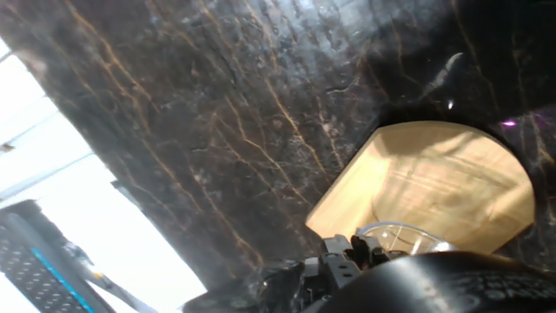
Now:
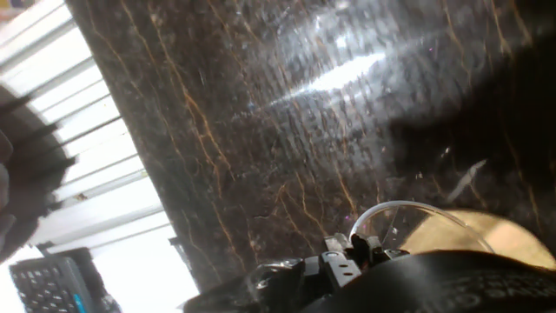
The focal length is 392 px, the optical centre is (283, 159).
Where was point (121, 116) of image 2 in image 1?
[12, 52]
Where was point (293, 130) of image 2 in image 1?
[211, 46]
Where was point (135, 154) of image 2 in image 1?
[45, 95]
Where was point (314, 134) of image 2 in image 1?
[236, 48]
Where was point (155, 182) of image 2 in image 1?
[75, 124]
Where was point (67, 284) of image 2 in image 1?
[20, 239]
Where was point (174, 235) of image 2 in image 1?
[114, 178]
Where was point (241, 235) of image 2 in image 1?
[183, 170]
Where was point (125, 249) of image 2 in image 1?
[69, 197]
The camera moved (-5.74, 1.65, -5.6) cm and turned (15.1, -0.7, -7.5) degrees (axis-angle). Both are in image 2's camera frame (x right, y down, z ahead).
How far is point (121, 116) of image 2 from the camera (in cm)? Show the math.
Match in image 1: (12, 52)
Lens distortion: small
Corrected for the turn = (12, 52) rotated by (-15.1, 0.7, 7.5) degrees = (40, 126)
Disparity in x = 40 - 121 = -81 px
Pixels from centre = 40 - 283 = -243 px
Depth = (focal length * move right - pixels from centre * move ahead) / disparity = (392 * (-5.74) - (-243) * (-5.6)) / (-81) = (-2250.08 - 1360.8) / (-81) = -3610.88 / (-81) = 44.6 cm
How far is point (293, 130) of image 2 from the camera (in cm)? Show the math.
Match in image 1: (211, 46)
Lens distortion: small
Corrected for the turn = (211, 46) rotated by (-15.1, 0.7, 7.5) degrees = (227, 144)
Disparity in x = 227 - 293 = -66 px
Pixels from centre = 227 - 283 = -56 px
Depth = (focal length * move right - pixels from centre * move ahead) / disparity = (392 * (-5.74) - (-56) * (-5.6)) / (-66) = (-2250.08 - 313.6) / (-66) = -2563.68 / (-66) = 38.8 cm
